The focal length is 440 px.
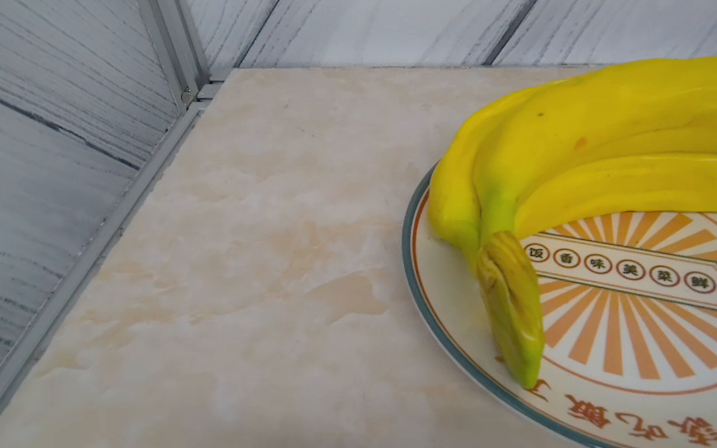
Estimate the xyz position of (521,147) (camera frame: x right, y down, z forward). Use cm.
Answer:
(6.8, -2.8, 20.1)

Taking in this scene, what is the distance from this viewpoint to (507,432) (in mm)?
169

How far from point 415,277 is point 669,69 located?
0.442 feet

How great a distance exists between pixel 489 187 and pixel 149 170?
0.250m

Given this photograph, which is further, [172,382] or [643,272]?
[643,272]

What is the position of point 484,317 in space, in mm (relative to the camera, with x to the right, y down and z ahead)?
(56, 41, 200)

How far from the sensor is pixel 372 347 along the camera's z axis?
0.199m

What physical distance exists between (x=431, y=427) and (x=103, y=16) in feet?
1.278

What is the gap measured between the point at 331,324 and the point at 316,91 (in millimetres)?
209

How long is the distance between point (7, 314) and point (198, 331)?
0.596 feet

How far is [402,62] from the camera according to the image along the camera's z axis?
423 mm

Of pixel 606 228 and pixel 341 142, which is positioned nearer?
pixel 606 228

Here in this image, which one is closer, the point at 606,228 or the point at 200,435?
the point at 200,435

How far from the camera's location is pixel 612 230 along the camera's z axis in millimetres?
236

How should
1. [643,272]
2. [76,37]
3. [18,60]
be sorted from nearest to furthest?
[643,272]
[18,60]
[76,37]

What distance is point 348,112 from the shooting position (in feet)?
1.114

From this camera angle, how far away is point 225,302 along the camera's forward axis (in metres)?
0.223

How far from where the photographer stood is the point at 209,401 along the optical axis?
18.4 centimetres

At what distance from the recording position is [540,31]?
399 mm

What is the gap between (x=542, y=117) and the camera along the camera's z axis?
0.204 meters

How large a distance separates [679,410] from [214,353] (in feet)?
0.627

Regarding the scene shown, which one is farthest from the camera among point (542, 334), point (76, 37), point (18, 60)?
point (76, 37)

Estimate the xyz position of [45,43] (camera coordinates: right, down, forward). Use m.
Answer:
(-0.225, -0.119, 0.320)
